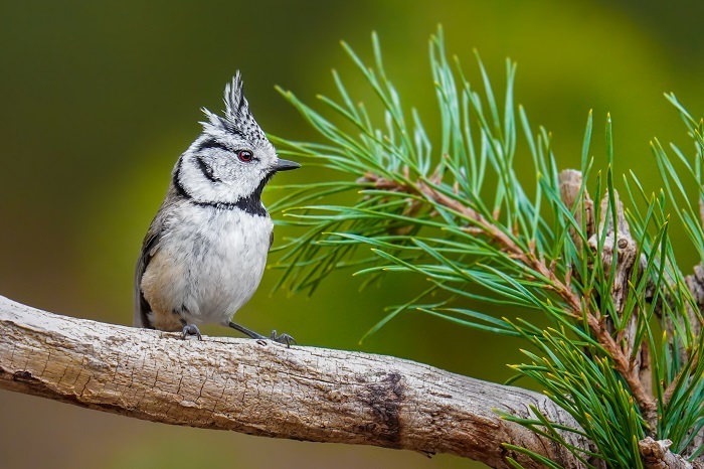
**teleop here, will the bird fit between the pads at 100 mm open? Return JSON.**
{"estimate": true}

